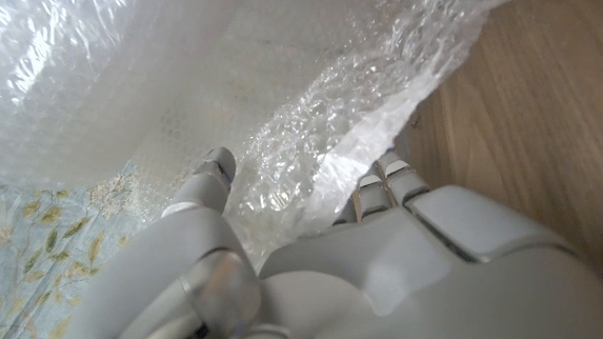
[request] How far into the scene is the point at (x=533, y=61), counting from the camera? Round it.
[reply] 13 centimetres
[request] From this vantage point, how far off is the point at (x=574, y=223)? Round it.
[reply] 9 centimetres
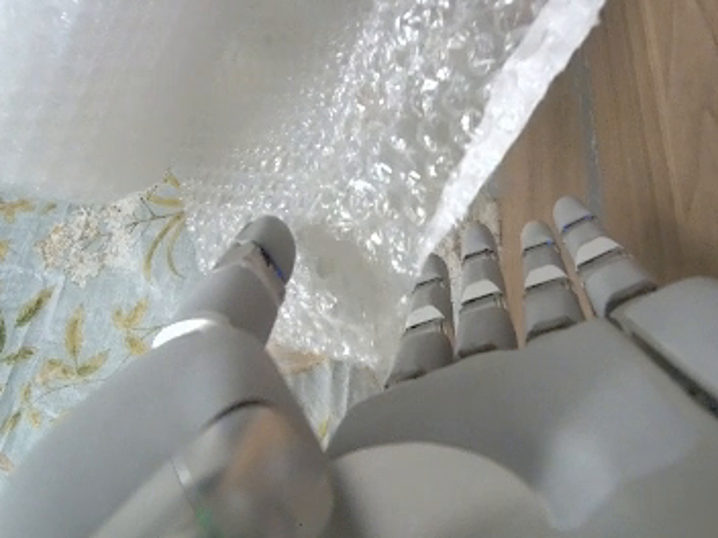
[request] How far into the scene is the point at (x=58, y=235), counting from the camera? Round it.
[reply] 57 centimetres
[request] From this vantage point, how far off is the point at (x=90, y=355)? Round it.
[reply] 51 centimetres
